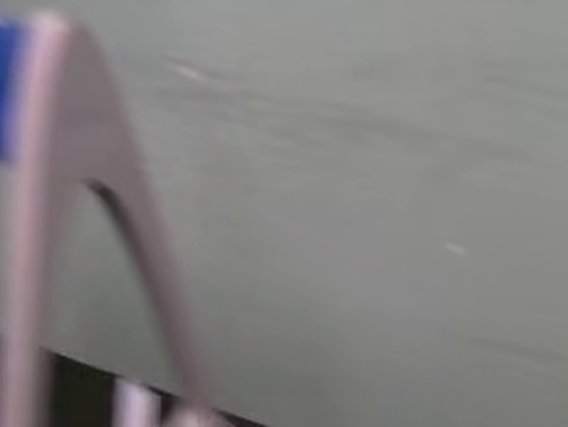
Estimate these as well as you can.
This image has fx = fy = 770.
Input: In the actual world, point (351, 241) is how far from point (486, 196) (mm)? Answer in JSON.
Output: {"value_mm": 156}
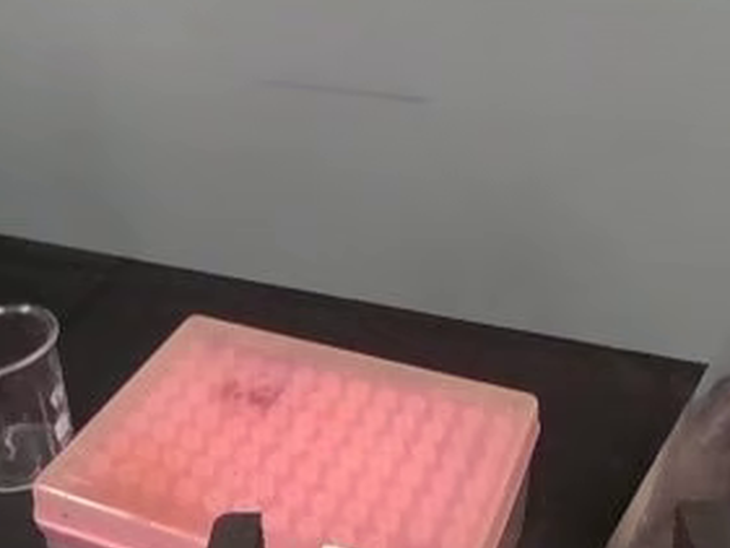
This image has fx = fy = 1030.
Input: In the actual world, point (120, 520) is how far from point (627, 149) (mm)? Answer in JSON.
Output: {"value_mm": 454}
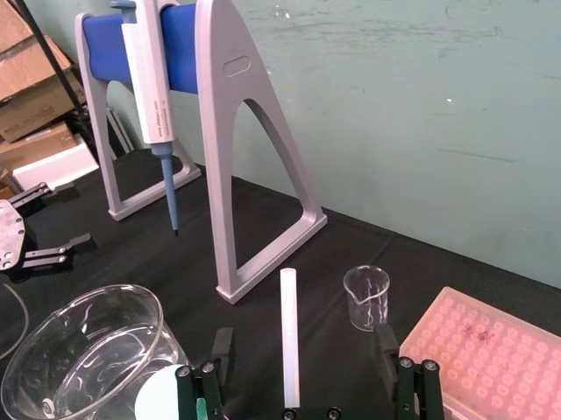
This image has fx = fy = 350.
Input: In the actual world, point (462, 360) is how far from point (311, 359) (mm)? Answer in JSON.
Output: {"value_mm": 125}
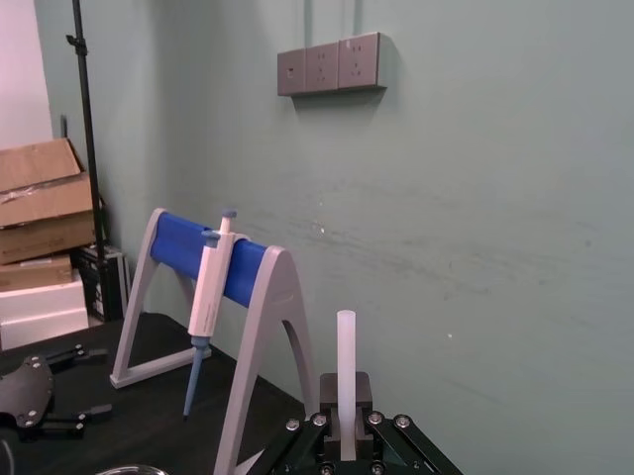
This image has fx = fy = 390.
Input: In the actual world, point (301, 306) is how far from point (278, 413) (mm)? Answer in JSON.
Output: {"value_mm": 218}
